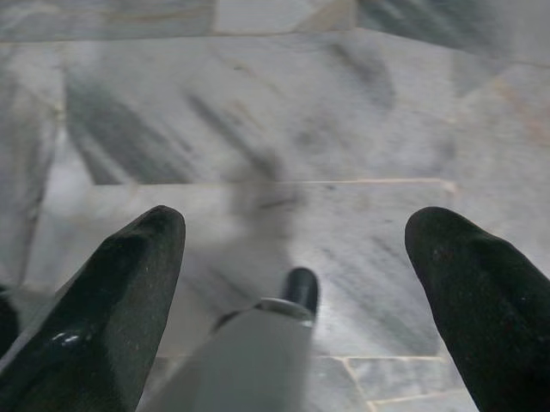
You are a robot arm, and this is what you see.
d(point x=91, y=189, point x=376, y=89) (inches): 23.3
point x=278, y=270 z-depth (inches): 24.9
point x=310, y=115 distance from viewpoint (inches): 26.7
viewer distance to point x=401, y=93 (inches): 26.6
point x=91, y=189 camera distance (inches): 27.0
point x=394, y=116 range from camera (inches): 26.4
